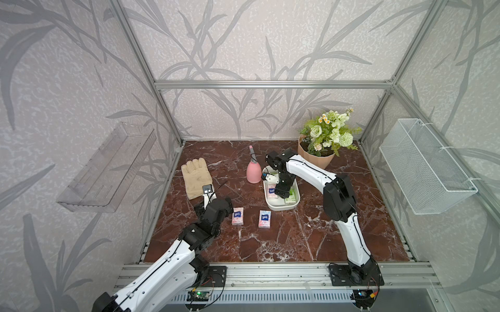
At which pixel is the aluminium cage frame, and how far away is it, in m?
(354, 277), 0.665 m
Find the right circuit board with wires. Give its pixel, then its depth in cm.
(363, 298), 72.3 cm
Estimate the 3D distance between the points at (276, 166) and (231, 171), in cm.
42.9
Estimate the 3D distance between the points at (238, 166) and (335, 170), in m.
0.555
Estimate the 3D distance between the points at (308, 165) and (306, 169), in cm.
1.7
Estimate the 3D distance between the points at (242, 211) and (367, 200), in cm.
62.8
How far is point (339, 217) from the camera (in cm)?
57.1
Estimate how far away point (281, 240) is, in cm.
84.2
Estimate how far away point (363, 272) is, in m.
0.635
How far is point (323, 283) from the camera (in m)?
0.736
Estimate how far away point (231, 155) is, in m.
1.155
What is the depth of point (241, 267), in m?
0.784
